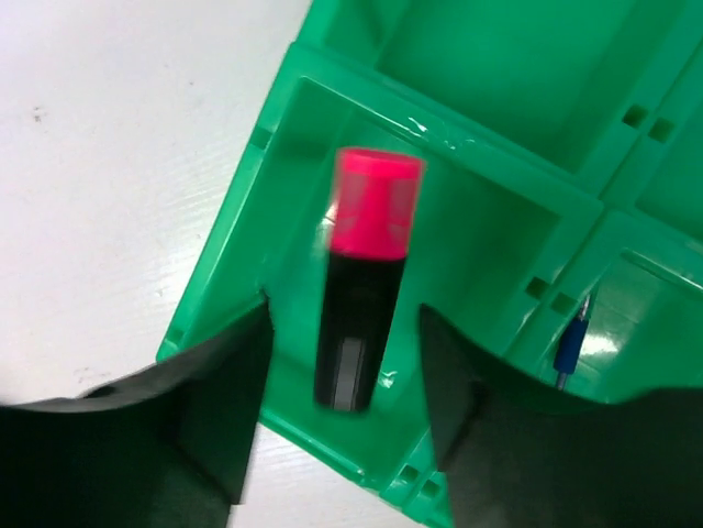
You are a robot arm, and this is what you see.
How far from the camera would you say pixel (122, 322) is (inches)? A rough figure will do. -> about 11in
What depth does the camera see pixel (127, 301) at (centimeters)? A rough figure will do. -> about 27cm
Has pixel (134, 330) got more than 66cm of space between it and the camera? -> no
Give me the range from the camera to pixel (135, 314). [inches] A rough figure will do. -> about 11in
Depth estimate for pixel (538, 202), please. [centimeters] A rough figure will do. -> about 14cm
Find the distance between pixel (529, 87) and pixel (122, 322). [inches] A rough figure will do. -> about 11in
